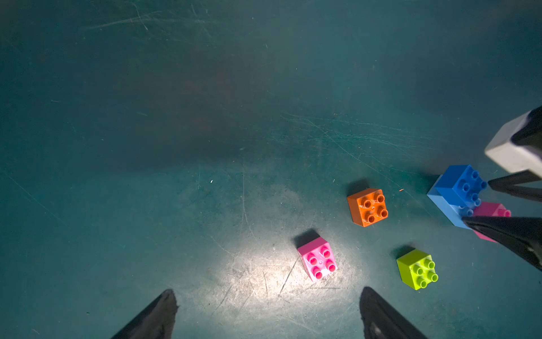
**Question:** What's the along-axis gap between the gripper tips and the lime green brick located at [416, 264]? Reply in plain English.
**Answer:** In the pointing direction, the distance still to close between the jaws and the lime green brick located at [416, 264] is 9 centimetres.

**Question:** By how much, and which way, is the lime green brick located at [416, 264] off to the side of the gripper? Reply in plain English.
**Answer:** The horizontal offset in the image from the tool tip to the lime green brick located at [416, 264] is 18 centimetres right.

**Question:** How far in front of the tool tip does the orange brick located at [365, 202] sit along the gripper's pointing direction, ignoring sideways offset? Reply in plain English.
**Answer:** The fingertips would come level with the orange brick located at [365, 202] after a forward move of 11 centimetres.

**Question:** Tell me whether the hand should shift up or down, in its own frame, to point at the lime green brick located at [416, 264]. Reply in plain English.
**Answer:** In the gripper frame, the vertical direction toward the lime green brick located at [416, 264] is down.

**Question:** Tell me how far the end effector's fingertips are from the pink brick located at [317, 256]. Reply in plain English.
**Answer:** The pink brick located at [317, 256] sits 12 centimetres from the gripper's fingertips.

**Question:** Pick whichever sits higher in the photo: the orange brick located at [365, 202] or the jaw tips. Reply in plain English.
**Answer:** In the photo, the orange brick located at [365, 202] appears higher than the jaw tips.

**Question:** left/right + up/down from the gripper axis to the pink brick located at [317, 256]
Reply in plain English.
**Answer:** The sideways and vertical offset from the gripper's axis to the pink brick located at [317, 256] is 5 centimetres right and 7 centimetres down.

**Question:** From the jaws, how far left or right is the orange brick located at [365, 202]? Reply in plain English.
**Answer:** In the left-right direction, the orange brick located at [365, 202] is displaced from the claw by 10 centimetres right.

